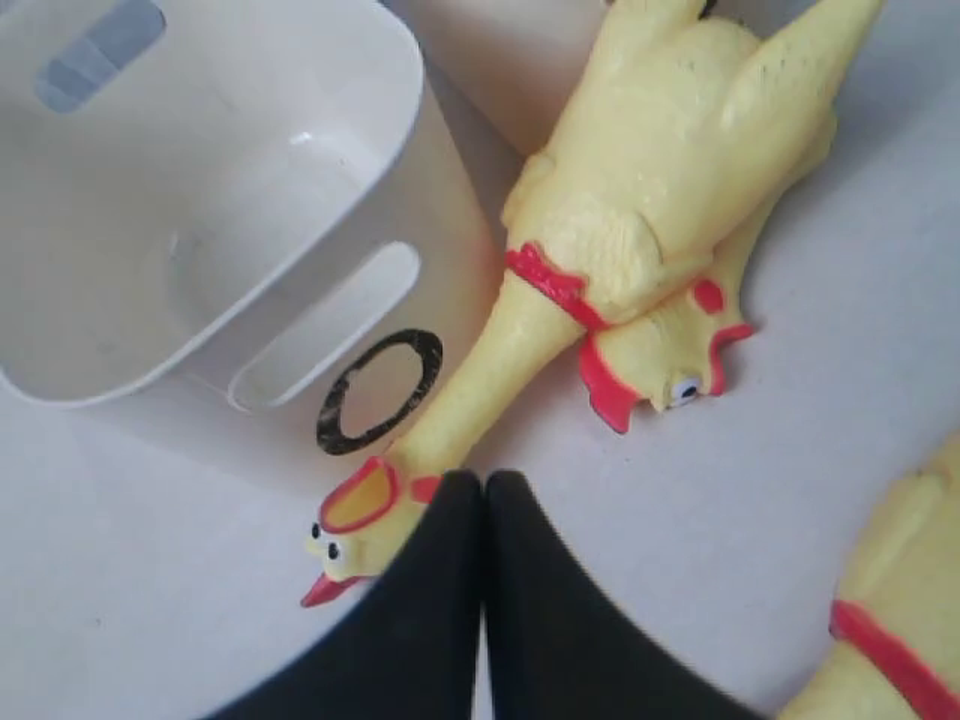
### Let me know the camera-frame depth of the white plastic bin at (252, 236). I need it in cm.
44.3 cm

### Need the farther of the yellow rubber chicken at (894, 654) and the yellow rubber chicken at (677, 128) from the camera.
the yellow rubber chicken at (677, 128)

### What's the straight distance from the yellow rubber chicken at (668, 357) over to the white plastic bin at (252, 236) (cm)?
26.5 cm

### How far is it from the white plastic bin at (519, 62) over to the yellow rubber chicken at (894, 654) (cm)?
24.7 cm

